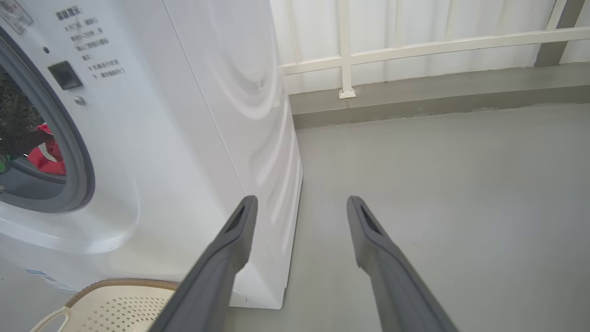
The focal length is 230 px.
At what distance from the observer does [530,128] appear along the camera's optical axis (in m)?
0.699

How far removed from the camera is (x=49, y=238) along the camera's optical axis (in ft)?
1.211

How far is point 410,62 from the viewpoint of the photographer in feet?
3.213

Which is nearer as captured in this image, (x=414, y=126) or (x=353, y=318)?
(x=353, y=318)

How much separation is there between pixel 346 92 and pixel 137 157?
36.64 inches

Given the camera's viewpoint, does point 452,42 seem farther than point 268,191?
Yes

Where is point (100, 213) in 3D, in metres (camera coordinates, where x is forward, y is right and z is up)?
(0.316, -0.274, -0.072)

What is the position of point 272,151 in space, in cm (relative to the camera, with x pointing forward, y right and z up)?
(42.7, -3.8, 2.4)

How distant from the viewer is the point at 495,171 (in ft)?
1.971

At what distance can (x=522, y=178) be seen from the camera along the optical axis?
56.2 centimetres

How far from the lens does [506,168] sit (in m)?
0.599

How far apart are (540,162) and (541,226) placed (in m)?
0.237

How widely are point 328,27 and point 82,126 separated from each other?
0.910m

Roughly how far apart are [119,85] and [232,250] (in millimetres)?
169

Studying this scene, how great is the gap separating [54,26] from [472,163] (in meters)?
0.849

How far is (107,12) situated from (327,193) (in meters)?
0.606

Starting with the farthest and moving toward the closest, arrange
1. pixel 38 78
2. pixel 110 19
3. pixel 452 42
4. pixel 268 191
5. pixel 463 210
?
pixel 452 42 → pixel 463 210 → pixel 268 191 → pixel 38 78 → pixel 110 19

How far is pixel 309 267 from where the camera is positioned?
500mm

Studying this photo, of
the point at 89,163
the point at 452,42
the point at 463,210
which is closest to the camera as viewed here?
the point at 89,163

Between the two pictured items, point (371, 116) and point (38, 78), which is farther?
point (371, 116)

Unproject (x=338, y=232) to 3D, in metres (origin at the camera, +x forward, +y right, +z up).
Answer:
(0.557, 0.111, -0.169)

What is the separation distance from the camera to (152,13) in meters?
0.165

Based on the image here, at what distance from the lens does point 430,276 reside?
433 millimetres
